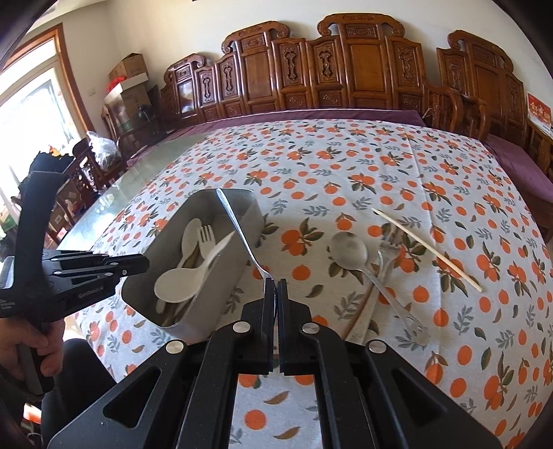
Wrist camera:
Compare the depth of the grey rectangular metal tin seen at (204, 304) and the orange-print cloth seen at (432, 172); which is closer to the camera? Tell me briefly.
Going with the grey rectangular metal tin.

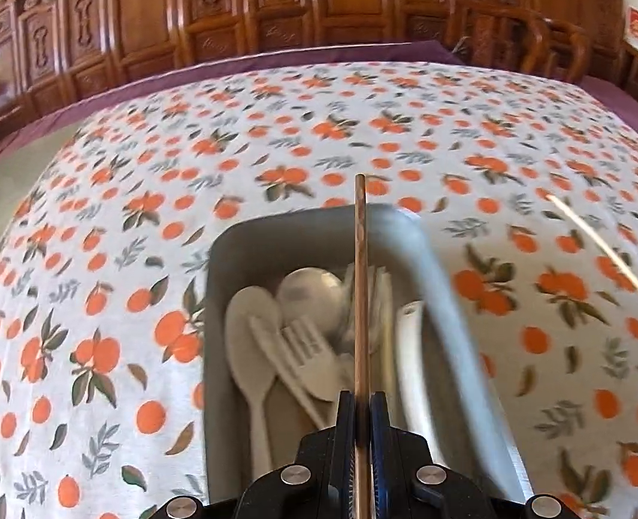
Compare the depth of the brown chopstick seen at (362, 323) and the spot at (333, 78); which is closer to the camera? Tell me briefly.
Going with the brown chopstick seen at (362, 323).

